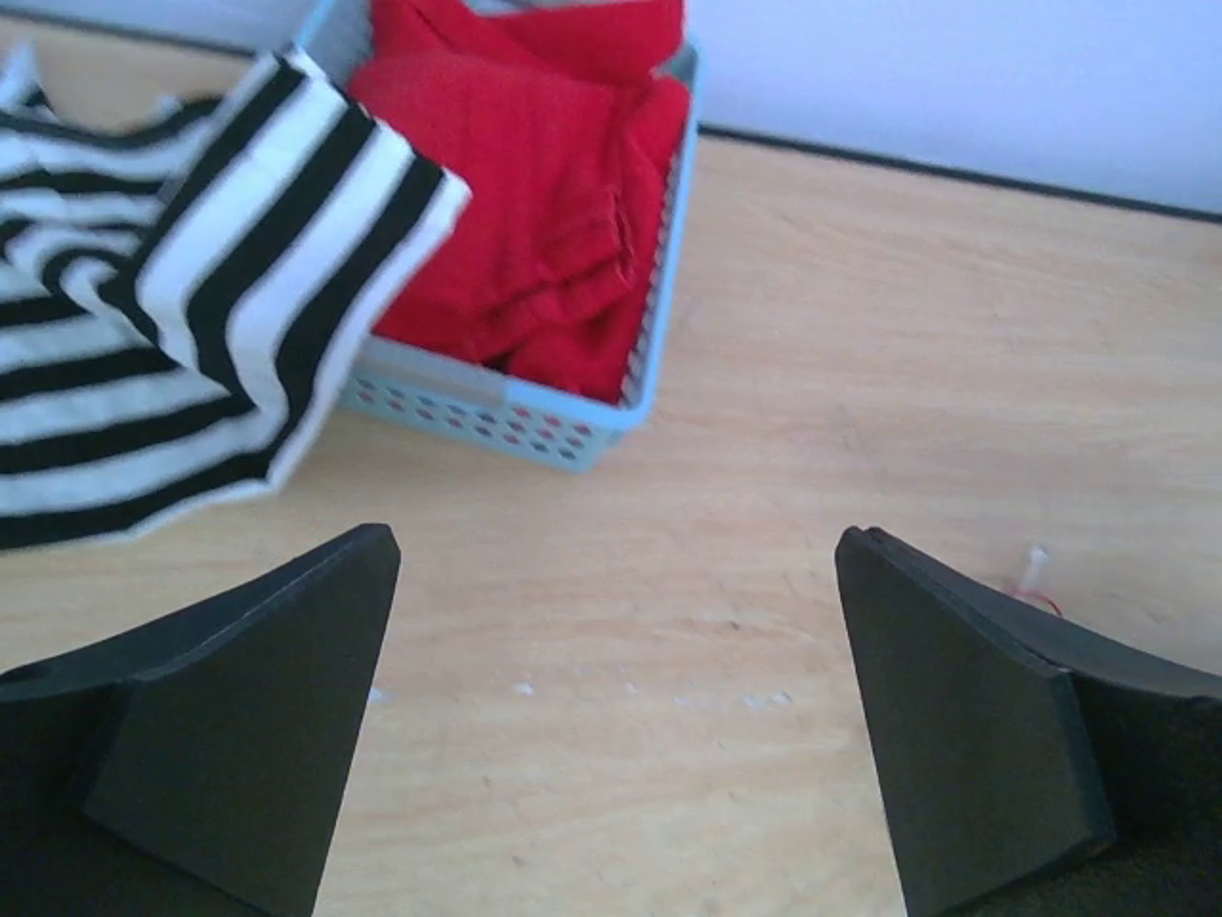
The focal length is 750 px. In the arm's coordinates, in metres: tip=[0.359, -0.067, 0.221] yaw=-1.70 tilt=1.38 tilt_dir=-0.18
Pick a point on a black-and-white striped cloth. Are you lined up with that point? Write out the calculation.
Black-and-white striped cloth: pixel (205, 258)
Going straight down, the gripper lands at: (458, 724)
Error right in the picture ≈ -0.127 m
Error up in the picture ≈ 0.161 m
Picture right, in the arm's axes = (cos(yaw), sin(yaw)) = (cos(-1.70), sin(-1.70)) = (-0.129, -0.992)
Picture up, in the arm's axes = (-sin(yaw), cos(yaw)) = (0.992, -0.129)
Move = error right × picture right + error up × picture up = -0.127 × (-0.129, -0.992) + 0.161 × (0.992, -0.129) = (0.176, 0.105) m
Target = tip + move = (0.359, -0.067) + (0.176, 0.105) = (0.535, 0.038) m
Distance to move = √(0.176² + 0.105²) = 0.205 m
Lined up (within 0.02 m)? 0.205 ≥ 0.02, so no
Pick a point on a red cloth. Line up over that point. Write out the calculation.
Red cloth: pixel (545, 106)
Going straight down, the gripper lands at: (458, 724)
Error right in the picture ≈ 0.010 m
Error up in the picture ≈ 0.331 m
Picture right, in the arm's axes = (cos(yaw), sin(yaw)) = (cos(-1.70), sin(-1.70)) = (-0.129, -0.992)
Picture up, in the arm's axes = (-sin(yaw), cos(yaw)) = (0.992, -0.129)
Move = error right × picture right + error up × picture up = 0.010 × (-0.129, -0.992) + 0.331 × (0.992, -0.129) = (0.327, -0.053) m
Target = tip + move = (0.359, -0.067) + (0.327, -0.053) = (0.686, -0.120) m
Distance to move = √(0.327² + (-0.053)²) = 0.331 m
Lined up before moving (within 0.02 m)? 0.331 ≥ 0.02, so no
